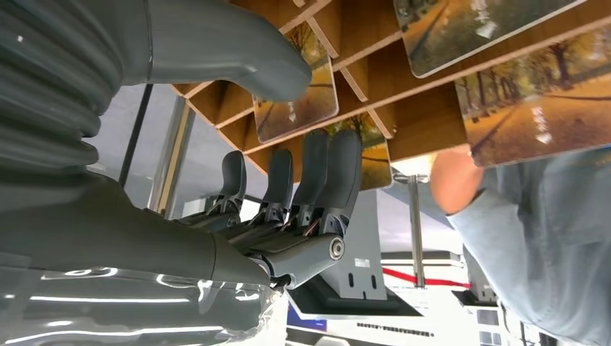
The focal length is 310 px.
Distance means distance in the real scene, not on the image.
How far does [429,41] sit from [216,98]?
127mm

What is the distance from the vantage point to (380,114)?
15.5 cm

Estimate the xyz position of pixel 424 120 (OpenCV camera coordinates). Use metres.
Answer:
(0.060, -0.029, 0.155)

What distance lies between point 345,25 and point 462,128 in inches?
2.76

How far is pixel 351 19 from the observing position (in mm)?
135

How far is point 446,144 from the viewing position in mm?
143

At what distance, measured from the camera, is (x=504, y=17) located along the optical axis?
0.298 ft

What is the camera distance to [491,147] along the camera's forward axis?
128 mm

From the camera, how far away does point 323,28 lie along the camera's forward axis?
12.6 centimetres

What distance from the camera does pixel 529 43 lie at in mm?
106

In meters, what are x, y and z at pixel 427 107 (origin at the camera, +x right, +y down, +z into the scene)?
(0.062, -0.035, 0.157)

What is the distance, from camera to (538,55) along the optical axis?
11.6 cm

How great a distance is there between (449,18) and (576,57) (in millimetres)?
51

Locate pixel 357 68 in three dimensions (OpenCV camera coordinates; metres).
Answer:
(0.024, -0.050, 0.143)

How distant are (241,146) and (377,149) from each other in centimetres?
8.7

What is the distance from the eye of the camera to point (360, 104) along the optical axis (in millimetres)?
148
